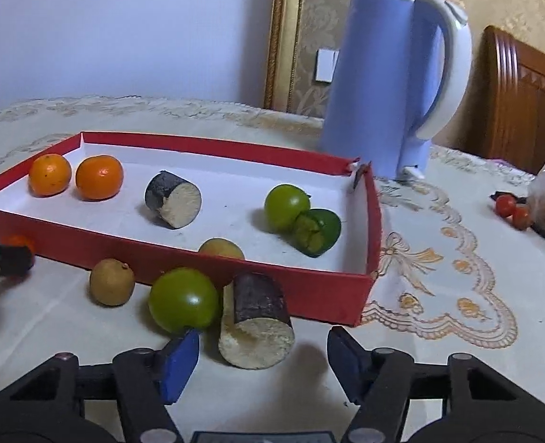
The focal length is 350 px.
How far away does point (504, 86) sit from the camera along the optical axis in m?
0.828

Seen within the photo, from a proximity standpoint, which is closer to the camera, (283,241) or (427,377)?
(427,377)

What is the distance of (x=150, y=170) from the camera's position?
358 millimetres

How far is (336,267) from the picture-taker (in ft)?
0.781

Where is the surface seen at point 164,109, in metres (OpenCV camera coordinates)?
(-0.203, -0.215, 0.631)

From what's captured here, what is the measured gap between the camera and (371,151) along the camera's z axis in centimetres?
41.0

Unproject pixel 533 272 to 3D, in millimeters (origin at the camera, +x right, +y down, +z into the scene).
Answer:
(244, 42, 263)

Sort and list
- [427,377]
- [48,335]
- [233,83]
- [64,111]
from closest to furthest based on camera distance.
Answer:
[427,377] → [48,335] → [64,111] → [233,83]

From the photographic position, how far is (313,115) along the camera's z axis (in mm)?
957

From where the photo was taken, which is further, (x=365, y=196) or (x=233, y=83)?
(x=233, y=83)

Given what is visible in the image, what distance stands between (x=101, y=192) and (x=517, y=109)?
3.594 feet

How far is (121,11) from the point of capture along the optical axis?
885mm

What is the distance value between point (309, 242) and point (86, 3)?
1130mm

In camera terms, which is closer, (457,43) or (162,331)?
(162,331)

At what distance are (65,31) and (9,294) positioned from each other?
111.2 centimetres

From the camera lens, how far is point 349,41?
1.292ft

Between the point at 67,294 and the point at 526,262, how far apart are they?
38.3 centimetres

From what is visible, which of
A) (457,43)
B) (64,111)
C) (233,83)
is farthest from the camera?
(233,83)

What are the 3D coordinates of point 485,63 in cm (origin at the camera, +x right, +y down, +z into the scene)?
(66.7, -50.8, 88.7)

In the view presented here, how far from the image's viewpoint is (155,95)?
1.013 m

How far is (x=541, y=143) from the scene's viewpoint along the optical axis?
0.877 metres

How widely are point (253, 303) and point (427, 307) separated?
126mm

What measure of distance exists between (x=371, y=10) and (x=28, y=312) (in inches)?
17.26
